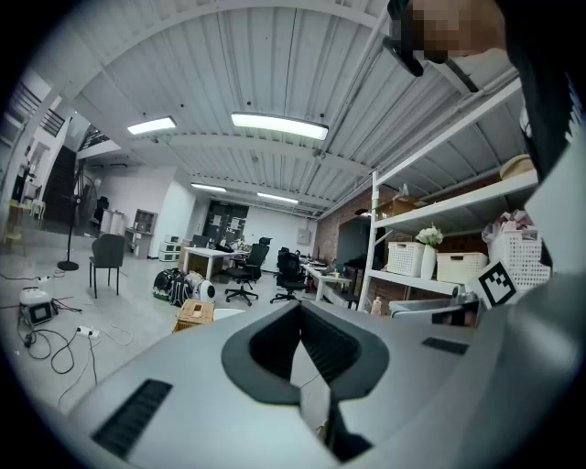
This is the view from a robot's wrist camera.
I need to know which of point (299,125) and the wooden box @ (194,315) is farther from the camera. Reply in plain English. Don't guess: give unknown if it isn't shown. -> Point (299,125) is the more distant one.
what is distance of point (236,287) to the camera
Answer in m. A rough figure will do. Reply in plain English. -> Looks like 2.9m.
